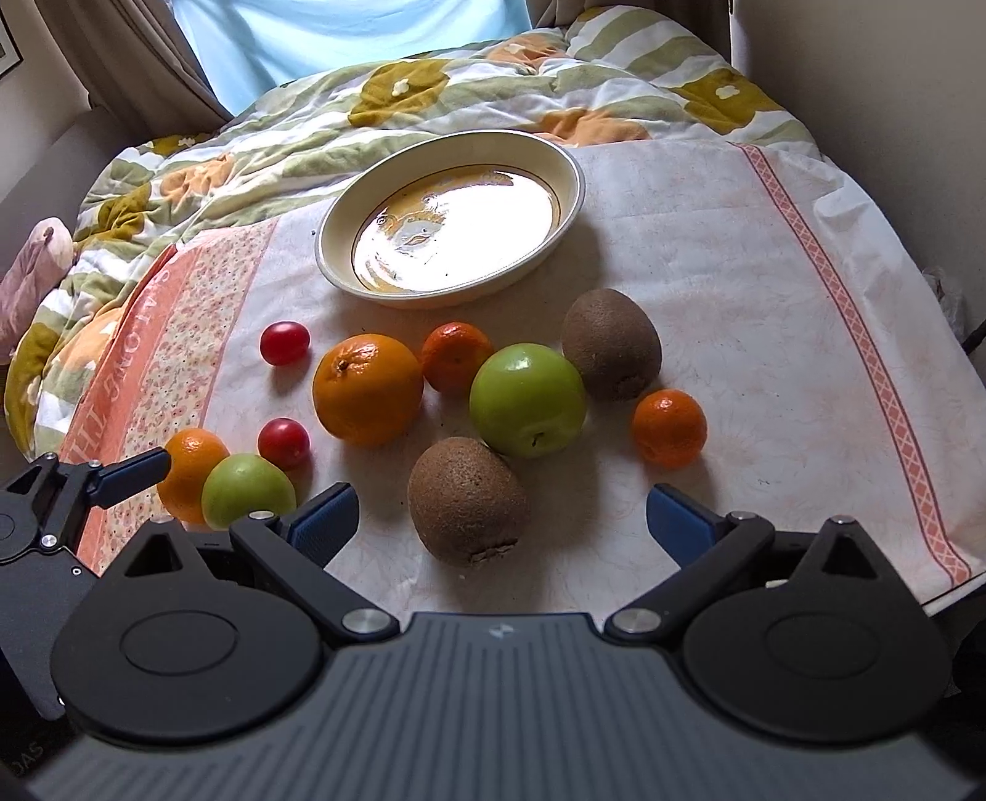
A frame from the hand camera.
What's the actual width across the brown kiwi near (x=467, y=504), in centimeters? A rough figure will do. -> 5 cm
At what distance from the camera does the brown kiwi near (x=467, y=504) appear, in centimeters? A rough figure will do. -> 18 cm
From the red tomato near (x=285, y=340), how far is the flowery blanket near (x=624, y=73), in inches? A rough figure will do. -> 33 in
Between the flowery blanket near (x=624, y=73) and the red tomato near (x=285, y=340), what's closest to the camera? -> The red tomato
